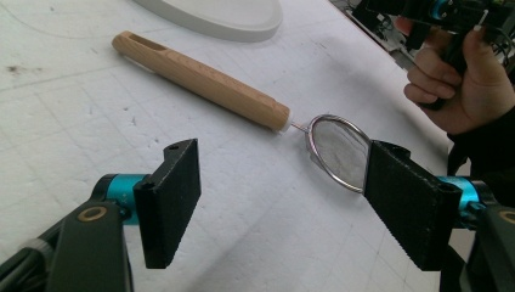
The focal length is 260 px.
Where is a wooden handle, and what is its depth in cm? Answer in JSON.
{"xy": [190, 73], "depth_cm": 16.8}
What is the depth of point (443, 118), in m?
0.303
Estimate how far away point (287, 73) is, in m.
0.258
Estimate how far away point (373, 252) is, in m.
0.175
